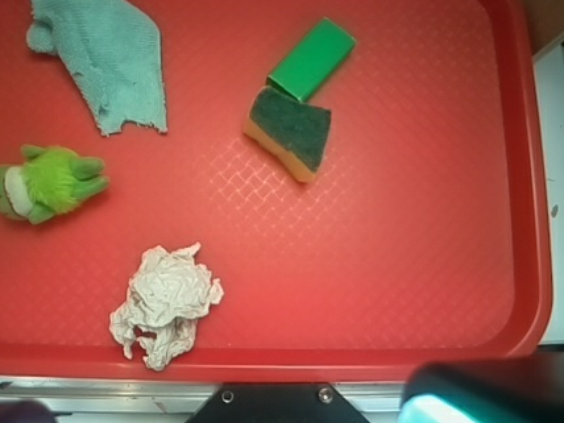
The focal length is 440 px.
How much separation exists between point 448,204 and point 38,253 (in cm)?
26.4

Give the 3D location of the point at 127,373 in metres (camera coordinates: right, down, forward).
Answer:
(-0.089, 0.094, 0.238)

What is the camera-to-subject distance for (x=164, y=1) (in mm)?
293

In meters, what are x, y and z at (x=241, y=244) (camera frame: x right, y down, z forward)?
(-0.025, 0.020, 0.272)

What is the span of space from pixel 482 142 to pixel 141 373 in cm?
26.3

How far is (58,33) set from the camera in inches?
10.80

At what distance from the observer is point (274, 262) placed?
272 millimetres

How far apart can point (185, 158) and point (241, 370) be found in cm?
13.6

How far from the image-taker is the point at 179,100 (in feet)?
0.929

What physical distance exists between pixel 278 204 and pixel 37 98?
0.174 m

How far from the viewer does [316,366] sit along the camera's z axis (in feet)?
0.818

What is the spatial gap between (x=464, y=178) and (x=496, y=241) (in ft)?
0.151

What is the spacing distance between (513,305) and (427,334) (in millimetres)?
61

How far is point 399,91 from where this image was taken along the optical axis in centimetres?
29.9

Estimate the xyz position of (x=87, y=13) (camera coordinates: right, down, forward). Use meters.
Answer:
(-0.125, -0.129, 0.277)

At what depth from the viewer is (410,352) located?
26.8 centimetres

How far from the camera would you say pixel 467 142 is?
0.981 feet

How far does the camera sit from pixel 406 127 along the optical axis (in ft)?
0.970
